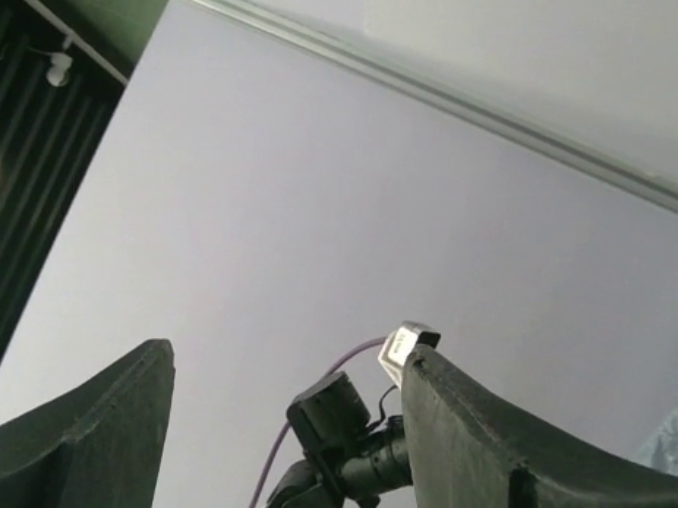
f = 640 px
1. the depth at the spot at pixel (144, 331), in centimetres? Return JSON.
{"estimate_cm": 98.4}
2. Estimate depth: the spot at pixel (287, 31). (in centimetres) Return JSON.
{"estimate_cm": 97.4}
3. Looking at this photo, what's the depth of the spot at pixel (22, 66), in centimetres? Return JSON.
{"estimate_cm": 238.9}
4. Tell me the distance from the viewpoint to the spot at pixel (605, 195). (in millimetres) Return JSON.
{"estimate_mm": 955}
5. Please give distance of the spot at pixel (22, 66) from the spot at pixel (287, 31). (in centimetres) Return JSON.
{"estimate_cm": 186.2}
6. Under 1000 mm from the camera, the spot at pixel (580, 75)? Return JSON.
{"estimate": true}
